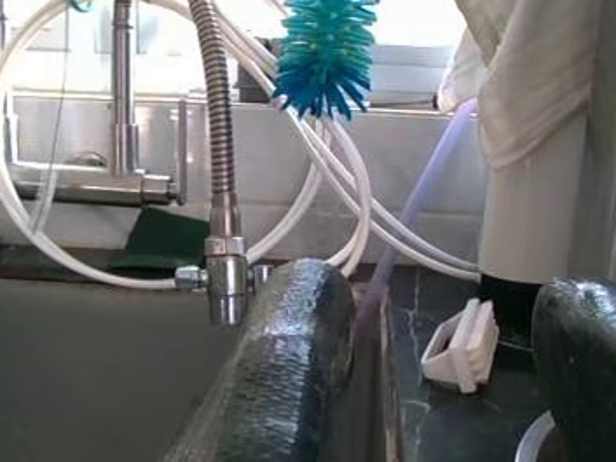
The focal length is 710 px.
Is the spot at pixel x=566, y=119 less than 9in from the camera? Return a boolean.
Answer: false
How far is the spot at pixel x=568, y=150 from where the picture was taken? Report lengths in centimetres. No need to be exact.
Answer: The depth is 40cm.
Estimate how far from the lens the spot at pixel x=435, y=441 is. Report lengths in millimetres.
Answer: It's 287mm away.
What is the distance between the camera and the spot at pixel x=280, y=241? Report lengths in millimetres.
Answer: It's about 561mm away.
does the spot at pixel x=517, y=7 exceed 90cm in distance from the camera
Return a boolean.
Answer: false
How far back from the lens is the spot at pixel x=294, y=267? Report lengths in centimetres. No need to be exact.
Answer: I'd estimate 10cm.
